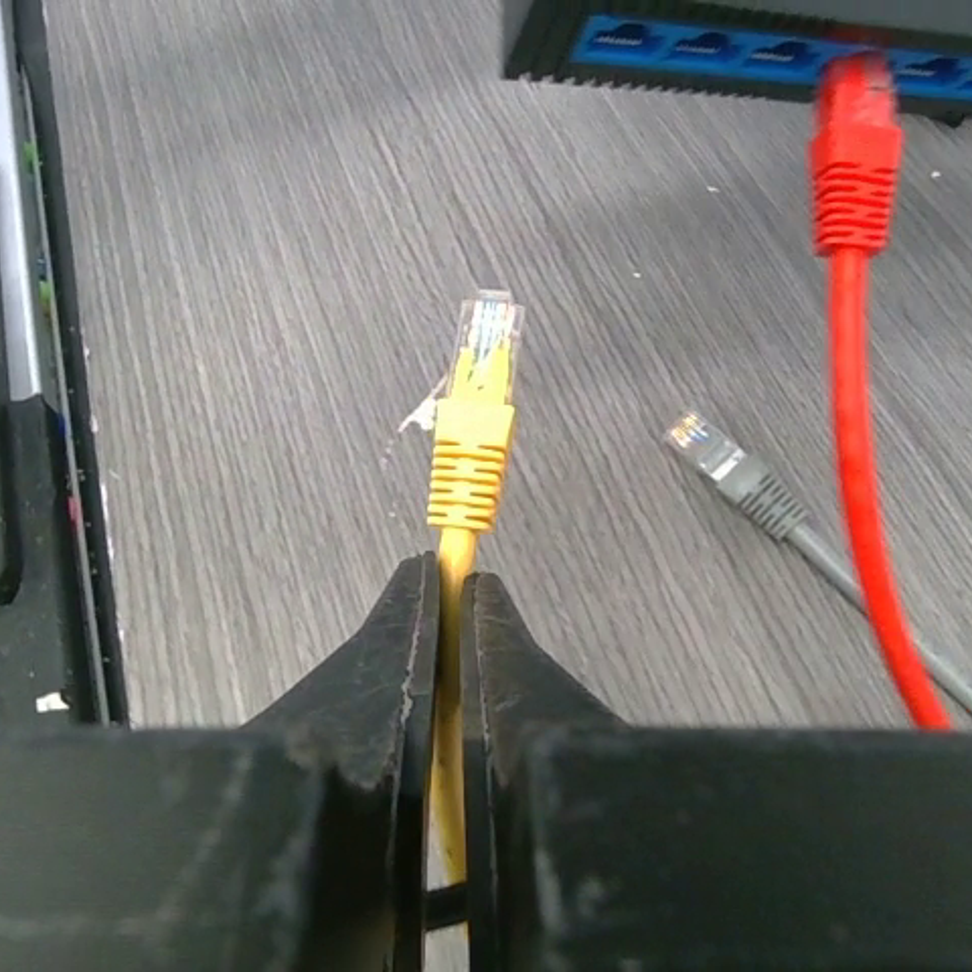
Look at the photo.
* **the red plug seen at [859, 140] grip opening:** 0.6 inches
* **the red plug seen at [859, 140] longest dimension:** 1.3 inches
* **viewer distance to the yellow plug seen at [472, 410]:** 5.8 inches
